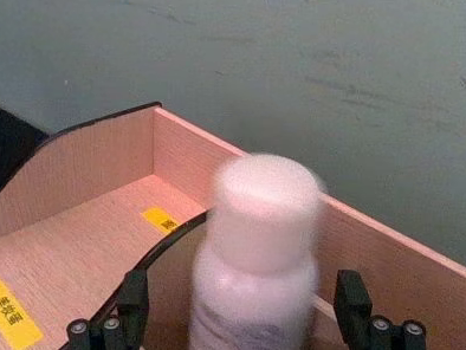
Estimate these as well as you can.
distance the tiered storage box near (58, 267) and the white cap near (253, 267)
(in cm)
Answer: ~15.2cm
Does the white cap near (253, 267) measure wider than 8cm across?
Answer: Nope
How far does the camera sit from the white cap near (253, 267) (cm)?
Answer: ~14.4cm
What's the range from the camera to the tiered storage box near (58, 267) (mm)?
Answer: ~256mm
